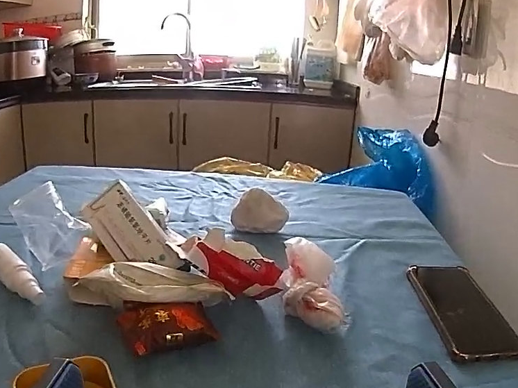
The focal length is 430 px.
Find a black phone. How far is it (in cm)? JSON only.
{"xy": [464, 313], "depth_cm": 38.7}
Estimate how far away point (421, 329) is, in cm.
37.4
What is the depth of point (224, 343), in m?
0.34
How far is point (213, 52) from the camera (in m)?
2.14
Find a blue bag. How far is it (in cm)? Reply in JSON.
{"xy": [391, 163], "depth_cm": 97.8}
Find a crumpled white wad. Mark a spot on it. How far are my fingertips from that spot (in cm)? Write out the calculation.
Where the fingertips would meet: pixel (246, 359), depth ≈ 12.9 cm
Crumpled white wad: pixel (259, 209), depth ≈ 52.4 cm
Forward = object depth − fingertip depth = 52.4 − 12.9 = 39.5 cm
Right of the fingertips ≈ 2.0 cm
Down from the fingertips ≈ -7.7 cm
Distance = √(forward² + right² + down²) = √(39.5² + 2.0² + (-7.7)²) = 40.3 cm
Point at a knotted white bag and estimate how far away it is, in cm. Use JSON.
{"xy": [314, 296], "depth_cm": 36.0}
